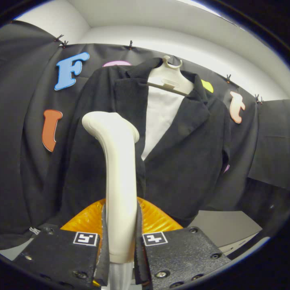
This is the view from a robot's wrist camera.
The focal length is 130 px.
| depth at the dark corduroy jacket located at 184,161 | 24.5 centimeters |
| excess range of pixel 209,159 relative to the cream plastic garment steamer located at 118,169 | 14.3 centimeters |
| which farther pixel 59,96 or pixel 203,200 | pixel 59,96 |
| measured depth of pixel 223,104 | 30.4 centimeters |
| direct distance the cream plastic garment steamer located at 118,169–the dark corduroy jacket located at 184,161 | 16.3 centimeters |
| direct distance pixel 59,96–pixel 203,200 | 90.4 centimeters |
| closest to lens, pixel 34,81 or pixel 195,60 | pixel 34,81 |
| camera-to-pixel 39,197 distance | 65.9 centimeters |
